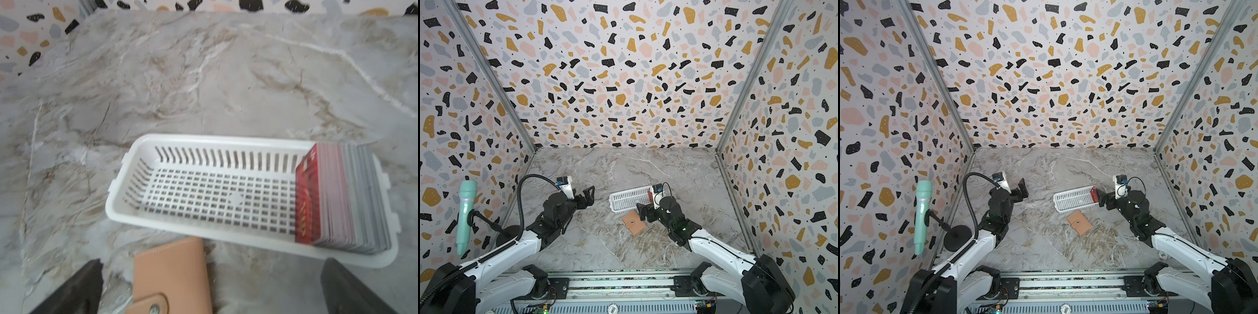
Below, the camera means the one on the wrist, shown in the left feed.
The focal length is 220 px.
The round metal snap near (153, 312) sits 0.206 meters from the camera.
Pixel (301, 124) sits 0.291 meters from the camera.
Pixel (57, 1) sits 0.601 meters from the camera.
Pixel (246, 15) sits 0.465 meters from the camera.
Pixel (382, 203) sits 0.170 meters from the camera.
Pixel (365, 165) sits 0.188 meters from the camera.
